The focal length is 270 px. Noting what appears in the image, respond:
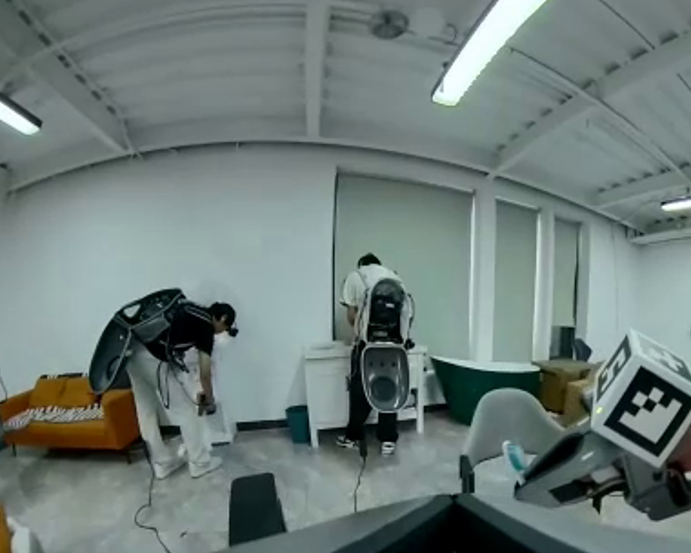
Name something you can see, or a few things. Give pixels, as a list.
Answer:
- teal toothbrush (519, 459)

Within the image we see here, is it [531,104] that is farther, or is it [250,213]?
[250,213]

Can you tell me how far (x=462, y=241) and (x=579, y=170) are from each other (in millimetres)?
1593

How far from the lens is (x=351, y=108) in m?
2.377

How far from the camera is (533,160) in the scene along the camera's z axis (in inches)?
98.50

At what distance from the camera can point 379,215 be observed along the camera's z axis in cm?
286.5

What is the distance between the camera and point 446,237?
2.883 meters

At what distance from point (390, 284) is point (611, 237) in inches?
142.02

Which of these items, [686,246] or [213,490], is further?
[686,246]

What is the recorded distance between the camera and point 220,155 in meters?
2.717

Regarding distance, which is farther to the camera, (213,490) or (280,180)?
(280,180)

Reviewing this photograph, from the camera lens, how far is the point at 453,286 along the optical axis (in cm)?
283.5

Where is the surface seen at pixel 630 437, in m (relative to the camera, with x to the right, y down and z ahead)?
(0.194, 0.105, 0.100)

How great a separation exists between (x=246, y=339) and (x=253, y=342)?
0.237 feet

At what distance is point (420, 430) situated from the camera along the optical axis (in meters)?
2.058

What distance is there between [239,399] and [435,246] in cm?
244.9

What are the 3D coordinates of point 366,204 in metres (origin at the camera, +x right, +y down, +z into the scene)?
(0.189, -0.724, 2.868)

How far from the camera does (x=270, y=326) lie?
2.558 metres
